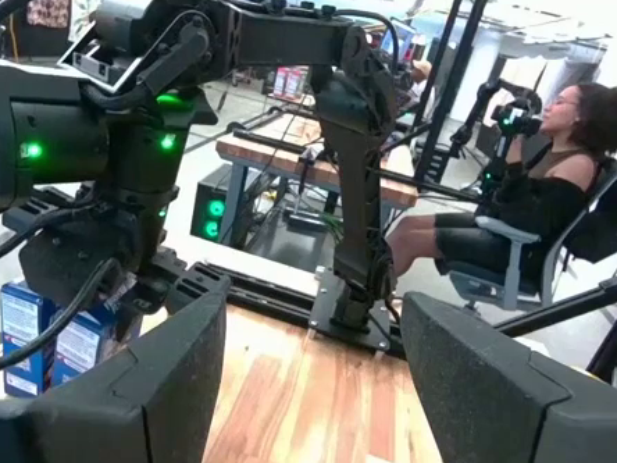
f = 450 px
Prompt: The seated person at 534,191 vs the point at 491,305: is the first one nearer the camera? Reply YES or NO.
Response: YES

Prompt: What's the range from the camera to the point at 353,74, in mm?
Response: 431

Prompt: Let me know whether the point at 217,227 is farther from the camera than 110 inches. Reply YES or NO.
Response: NO

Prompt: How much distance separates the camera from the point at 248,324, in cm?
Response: 68.2

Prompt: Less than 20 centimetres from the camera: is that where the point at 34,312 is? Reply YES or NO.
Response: NO

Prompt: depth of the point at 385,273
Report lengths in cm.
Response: 66.4

